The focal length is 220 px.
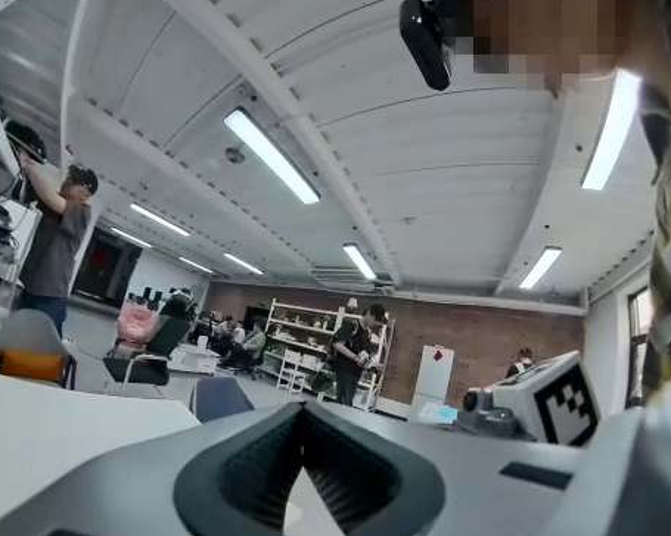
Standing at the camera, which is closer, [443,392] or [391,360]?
[443,392]

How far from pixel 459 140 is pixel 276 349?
4839 millimetres

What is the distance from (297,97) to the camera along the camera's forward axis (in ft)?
5.30

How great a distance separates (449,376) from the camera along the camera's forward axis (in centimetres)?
335.8

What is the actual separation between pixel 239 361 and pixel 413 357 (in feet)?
12.03

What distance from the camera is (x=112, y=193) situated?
3.08 m

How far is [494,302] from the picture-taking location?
148.76 inches

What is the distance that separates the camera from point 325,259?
15.524 feet

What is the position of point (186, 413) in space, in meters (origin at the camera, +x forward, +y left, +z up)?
(0.538, 0.484, -0.484)

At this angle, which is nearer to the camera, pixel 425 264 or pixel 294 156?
pixel 294 156

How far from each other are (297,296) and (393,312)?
2.22 m

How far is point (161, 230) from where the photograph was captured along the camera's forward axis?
4.26 metres

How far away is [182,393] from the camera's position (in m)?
2.14

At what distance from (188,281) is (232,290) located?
1204 millimetres

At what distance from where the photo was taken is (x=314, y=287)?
5244mm

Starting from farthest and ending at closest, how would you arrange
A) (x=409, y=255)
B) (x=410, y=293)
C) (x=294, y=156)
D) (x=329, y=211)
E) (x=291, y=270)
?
(x=291, y=270) → (x=410, y=293) → (x=409, y=255) → (x=329, y=211) → (x=294, y=156)

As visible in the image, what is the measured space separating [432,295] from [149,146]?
5.23 m

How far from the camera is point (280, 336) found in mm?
4789

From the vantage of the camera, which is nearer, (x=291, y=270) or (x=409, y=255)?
(x=409, y=255)

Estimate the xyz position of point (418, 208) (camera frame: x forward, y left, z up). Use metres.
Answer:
(2.662, -0.998, 0.722)

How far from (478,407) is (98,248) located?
635.0 centimetres

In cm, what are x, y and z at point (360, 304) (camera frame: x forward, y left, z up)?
(493.8, -56.8, -79.7)

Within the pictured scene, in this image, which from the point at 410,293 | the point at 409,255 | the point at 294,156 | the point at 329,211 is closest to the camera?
the point at 294,156
